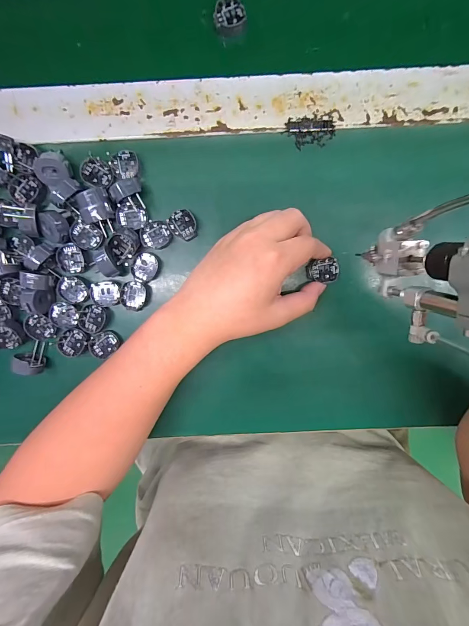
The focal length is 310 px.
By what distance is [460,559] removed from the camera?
0.737ft

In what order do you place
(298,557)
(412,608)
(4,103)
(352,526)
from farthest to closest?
(4,103) > (352,526) > (298,557) > (412,608)

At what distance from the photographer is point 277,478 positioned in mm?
307

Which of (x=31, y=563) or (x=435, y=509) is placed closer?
(x=31, y=563)

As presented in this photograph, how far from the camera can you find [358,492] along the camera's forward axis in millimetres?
293

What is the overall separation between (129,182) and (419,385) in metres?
0.34

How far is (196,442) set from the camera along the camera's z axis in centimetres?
38.2

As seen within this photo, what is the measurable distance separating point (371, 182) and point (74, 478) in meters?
0.37

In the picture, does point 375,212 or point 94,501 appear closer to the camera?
point 94,501

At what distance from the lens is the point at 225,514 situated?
0.26m

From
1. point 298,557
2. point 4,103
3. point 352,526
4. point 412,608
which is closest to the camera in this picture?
point 412,608

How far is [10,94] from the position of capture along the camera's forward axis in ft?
0.94

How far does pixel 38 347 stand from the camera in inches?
12.33

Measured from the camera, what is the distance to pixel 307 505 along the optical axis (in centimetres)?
27.7

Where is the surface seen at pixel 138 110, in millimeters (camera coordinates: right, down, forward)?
(-89, -188, 289)

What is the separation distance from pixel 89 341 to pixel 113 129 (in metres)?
0.20

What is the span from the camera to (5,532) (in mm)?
230

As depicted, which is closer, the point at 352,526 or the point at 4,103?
the point at 352,526

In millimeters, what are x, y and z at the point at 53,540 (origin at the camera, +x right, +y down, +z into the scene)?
(-131, 165, 226)

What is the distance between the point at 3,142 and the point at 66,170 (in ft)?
0.17

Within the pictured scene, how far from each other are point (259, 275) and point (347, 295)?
0.388 ft

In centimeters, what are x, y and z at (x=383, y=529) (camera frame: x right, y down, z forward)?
(11.9, 17.2, 24.8)

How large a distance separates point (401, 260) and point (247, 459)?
0.798ft
